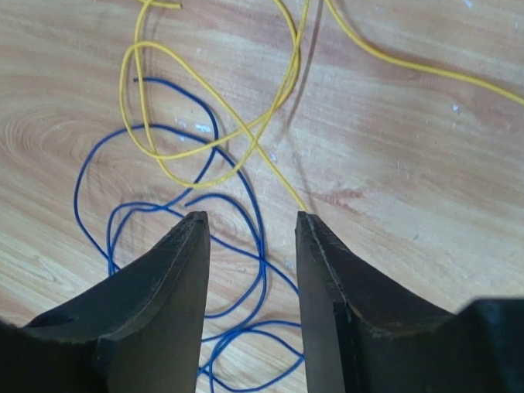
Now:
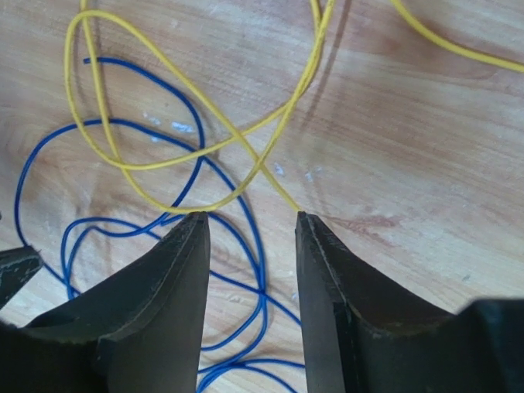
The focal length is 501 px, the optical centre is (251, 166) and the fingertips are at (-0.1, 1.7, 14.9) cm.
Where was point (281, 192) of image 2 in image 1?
[275, 175]
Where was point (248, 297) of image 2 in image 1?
[251, 267]
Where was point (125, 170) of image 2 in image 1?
[159, 159]
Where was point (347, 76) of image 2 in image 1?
[318, 83]
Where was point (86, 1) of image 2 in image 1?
[137, 38]
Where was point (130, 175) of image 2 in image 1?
[162, 163]
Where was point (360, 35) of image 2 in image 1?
[325, 54]
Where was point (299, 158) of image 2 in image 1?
[287, 147]
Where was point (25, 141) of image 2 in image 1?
[85, 145]
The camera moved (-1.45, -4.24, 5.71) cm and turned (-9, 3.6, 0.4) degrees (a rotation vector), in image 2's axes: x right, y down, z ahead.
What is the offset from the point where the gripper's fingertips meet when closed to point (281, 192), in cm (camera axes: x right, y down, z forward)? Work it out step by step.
In image 1: (275, 175)
Lens distortion: small
Corrected for the turn = (275, 175) rotated by (9, -3.6, -0.4) degrees = (243, 96)
Shift in y = 96 − 192 = -96 px
Pixels from centre = 96 − 166 = -70 px
Depth = (focal length × move down − pixels from centre × move ahead) / shift = (501 × (-4.24) − (-70) × 5.71) / (-96) = (-2124.24 − (-399.7)) / (-96) = -1724.54 / (-96) = 18.0 cm
Right of the camera = (x − centre x) × depth / focal length = (281 − 251) × 18.0 / 501 = 1.1 cm
Down from the camera = (y − centre y) × depth / focal length = (192 − 166) × 18.0 / 501 = 0.9 cm
Offset = (right, down, depth) − fingertips = (1.1, 0.9, 18.0) − (-0.1, 1.7, 14.9) = (1.2, -0.8, 3.1) cm
Between the fingers? no
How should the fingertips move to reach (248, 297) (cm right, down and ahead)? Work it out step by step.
In image 1: (251, 267)
Lens distortion: small
Corrected for the turn = (251, 267) rotated by (9, -3.6, -0.4) degrees = (220, 187)
Shift in y = 187 − 297 = -110 px
Pixels from centre = 187 − 166 = 21 px
Depth = (focal length × move down − pixels from centre × move ahead) / shift = (501 × (-4.24) − 21 × 5.71) / (-110) = (-2124.24 − 119.91) / (-110) = -2244.15 / (-110) = 20.4 cm
Right of the camera = (x − centre x) × depth / focal length = (248 − 251) × 20.4 / 501 = -0.1 cm
Down from the camera = (y − centre y) × depth / focal length = (297 − 166) × 20.4 / 501 = 5.3 cm
Offset = (right, down, depth) − fingertips = (-0.1, 5.3, 20.4) − (-0.1, 1.7, 14.9) = (0.0, 3.6, 5.5) cm
Between the fingers? no
